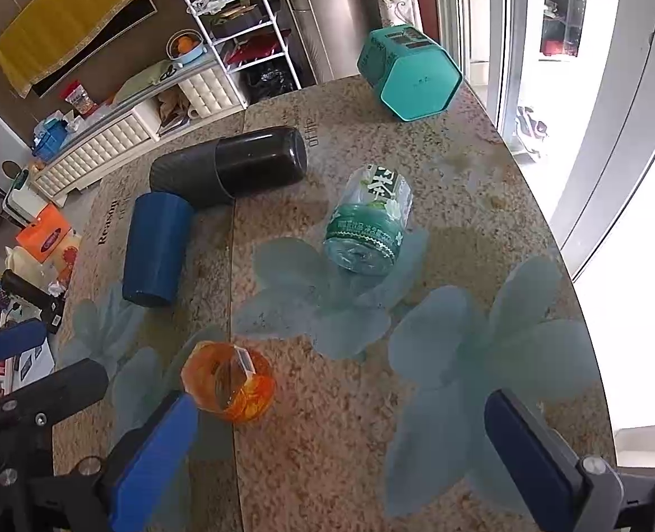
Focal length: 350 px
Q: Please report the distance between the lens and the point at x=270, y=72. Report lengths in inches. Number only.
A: 61.1
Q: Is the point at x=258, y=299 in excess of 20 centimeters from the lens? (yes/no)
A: yes
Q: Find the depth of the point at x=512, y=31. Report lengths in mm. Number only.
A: 715
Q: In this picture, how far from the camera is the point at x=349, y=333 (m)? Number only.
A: 0.292
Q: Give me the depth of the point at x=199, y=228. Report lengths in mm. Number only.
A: 401
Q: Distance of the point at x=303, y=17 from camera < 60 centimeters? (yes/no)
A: no
